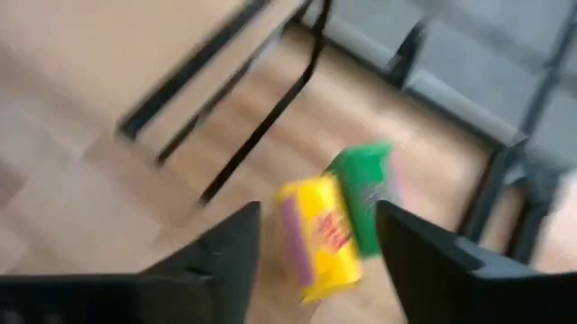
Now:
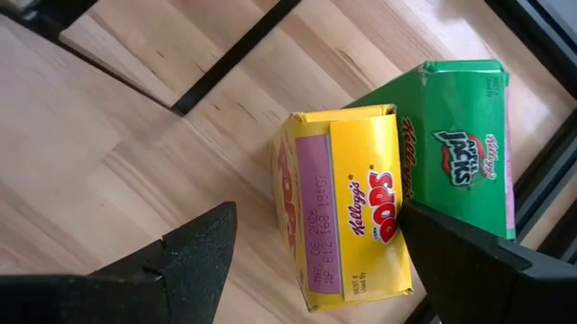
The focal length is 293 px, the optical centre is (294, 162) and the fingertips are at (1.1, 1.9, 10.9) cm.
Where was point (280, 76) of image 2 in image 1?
[271, 167]
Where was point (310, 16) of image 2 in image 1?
[287, 125]
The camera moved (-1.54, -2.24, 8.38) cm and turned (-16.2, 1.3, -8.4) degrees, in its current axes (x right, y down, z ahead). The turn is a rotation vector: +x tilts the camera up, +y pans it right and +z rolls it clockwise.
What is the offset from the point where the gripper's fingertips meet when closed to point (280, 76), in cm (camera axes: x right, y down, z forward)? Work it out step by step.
Match in image 1: (271, 167)
Lens distortion: small
With the camera's turn undone = (271, 167) rotated by (16.2, -1.3, 8.4) degrees = (269, 78)
Parallax in x = 269 - 280 = -11 px
Pixels from centre = 269 - 294 = -25 px
Depth = (focal length * move right - pixels from centre * move ahead) / parallax = (293 * (-1.54) - (-25) * 8.38) / (-11) = (-451.22 - (-209.5)) / (-11) = -241.72 / (-11) = 22.0 cm
Right of the camera = (x - centre x) * depth / focal length = (280 - 294) * 22.0 / 293 = -1.1 cm
Down from the camera = (y - centre y) * depth / focal length = (76 - 162) * 22.0 / 293 = -6.5 cm
Offset = (right, down, depth) - fingertips = (-1.1, -6.5, 22.0) - (1.1, 1.9, 10.9) = (-2.2, -8.4, 11.1) cm
Between the fingers? no
